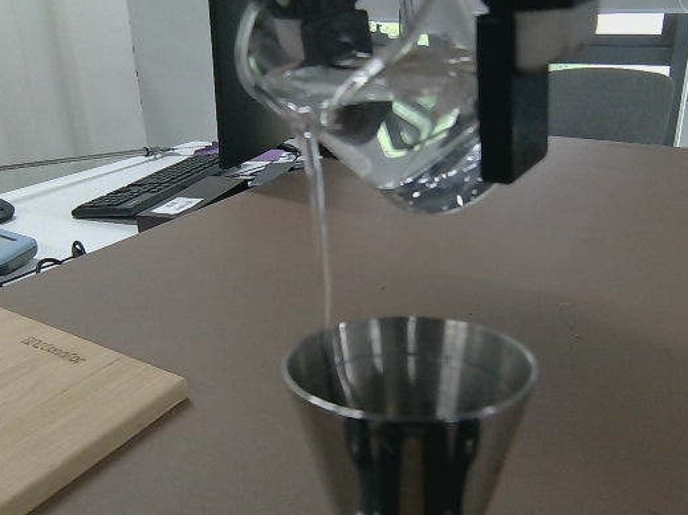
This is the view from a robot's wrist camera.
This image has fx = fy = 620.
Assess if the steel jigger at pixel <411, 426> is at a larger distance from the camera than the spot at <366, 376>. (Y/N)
N.
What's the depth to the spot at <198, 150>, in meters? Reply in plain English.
The spot at <198, 150> appears at a camera distance of 1.648 meters.
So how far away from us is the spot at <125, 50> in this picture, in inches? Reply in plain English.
The depth of the spot at <125, 50> is 87.8 inches.
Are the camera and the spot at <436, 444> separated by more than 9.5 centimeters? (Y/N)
Y.
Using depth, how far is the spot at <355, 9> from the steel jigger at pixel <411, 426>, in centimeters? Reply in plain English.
The distance separating the spot at <355, 9> and the steel jigger at pixel <411, 426> is roughly 10.4 centimeters.
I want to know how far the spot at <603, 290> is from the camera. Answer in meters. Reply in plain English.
The range from the camera to the spot at <603, 290> is 0.588 meters.
